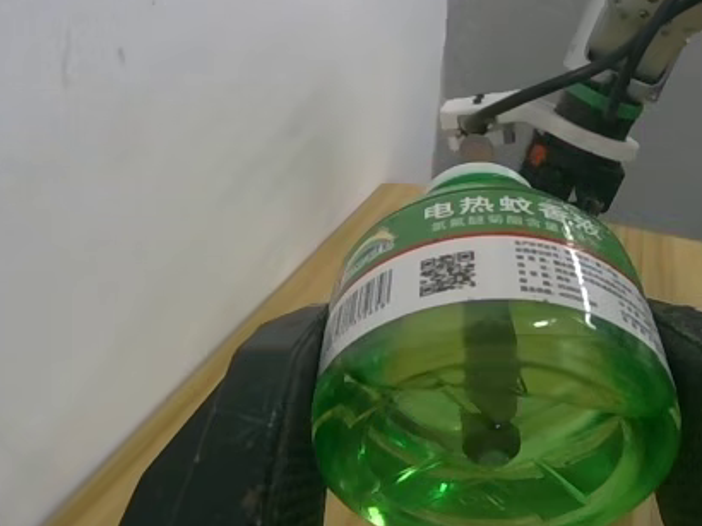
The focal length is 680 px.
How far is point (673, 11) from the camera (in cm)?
32.0
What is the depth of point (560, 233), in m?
0.078
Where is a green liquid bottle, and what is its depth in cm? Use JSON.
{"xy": [497, 401], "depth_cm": 7.3}
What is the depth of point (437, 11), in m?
0.690
